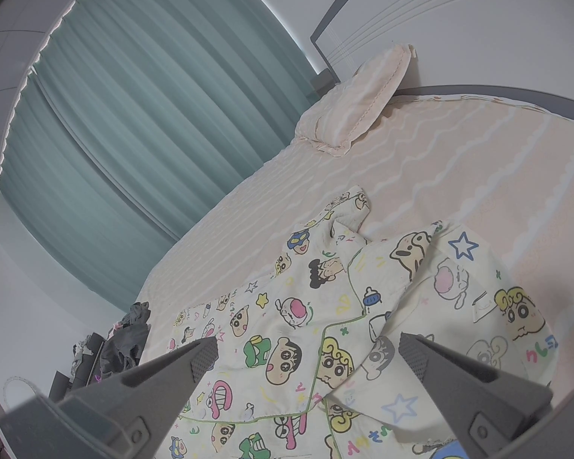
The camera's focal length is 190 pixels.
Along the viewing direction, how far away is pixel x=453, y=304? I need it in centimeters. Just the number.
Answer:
12.0
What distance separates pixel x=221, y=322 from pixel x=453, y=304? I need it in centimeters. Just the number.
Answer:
34.3
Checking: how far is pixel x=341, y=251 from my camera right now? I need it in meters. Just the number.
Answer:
0.218
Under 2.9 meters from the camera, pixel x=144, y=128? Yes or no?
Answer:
yes
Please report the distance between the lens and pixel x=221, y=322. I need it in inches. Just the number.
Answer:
12.6
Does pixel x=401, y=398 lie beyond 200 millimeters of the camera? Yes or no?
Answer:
no
